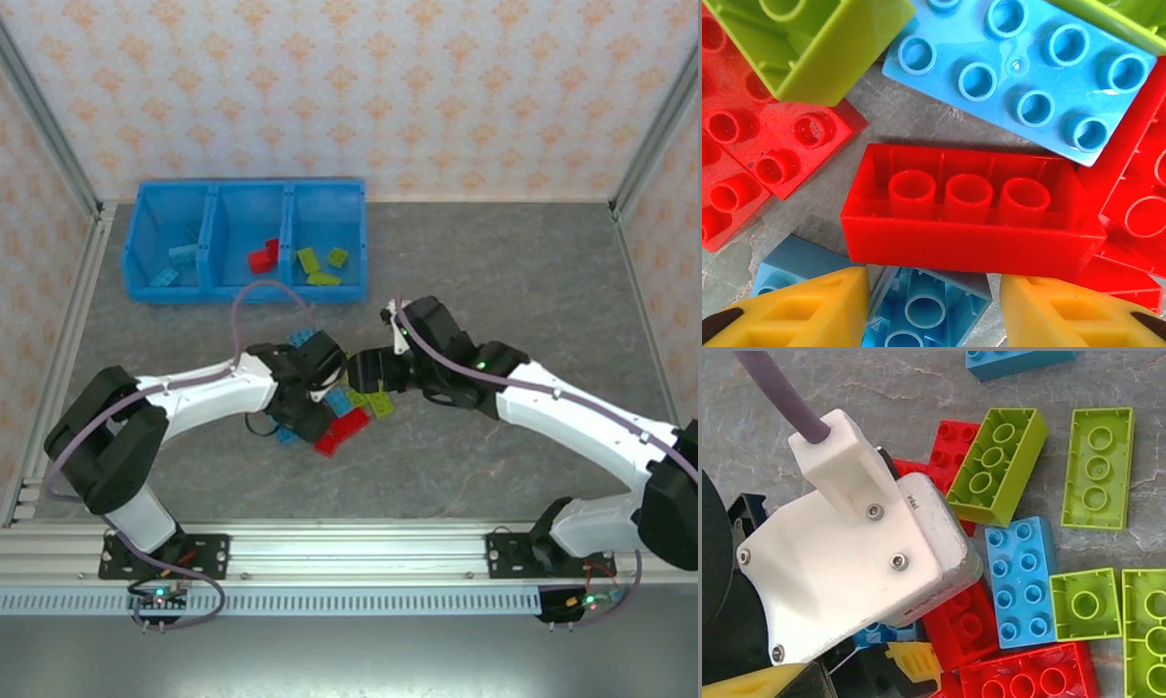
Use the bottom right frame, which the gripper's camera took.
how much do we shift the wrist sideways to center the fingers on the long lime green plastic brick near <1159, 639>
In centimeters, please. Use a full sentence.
The horizontal offset in the image from the tool tip to the long lime green plastic brick near <1159, 639> is 7.0 cm to the right.
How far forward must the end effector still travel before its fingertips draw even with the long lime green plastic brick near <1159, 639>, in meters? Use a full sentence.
The remaining forward travel before the fingers are even with the long lime green plastic brick near <1159, 639> is 0.093 m.
